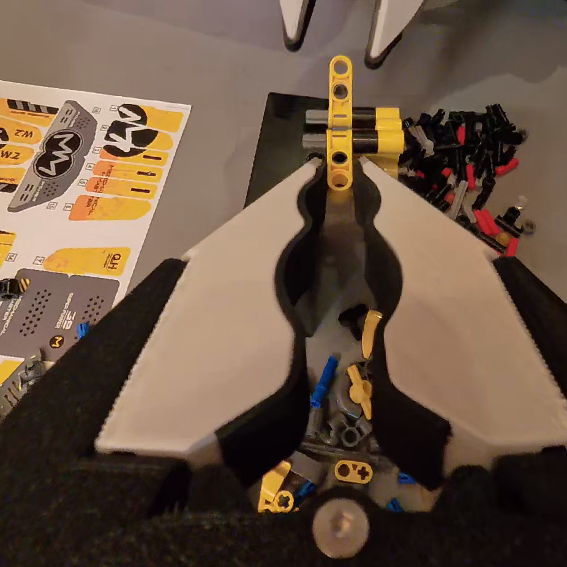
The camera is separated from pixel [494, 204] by 267 mm.
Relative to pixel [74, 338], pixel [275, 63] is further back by 64 mm.
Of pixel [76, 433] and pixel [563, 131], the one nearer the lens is pixel [76, 433].
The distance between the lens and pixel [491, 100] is 295 mm.
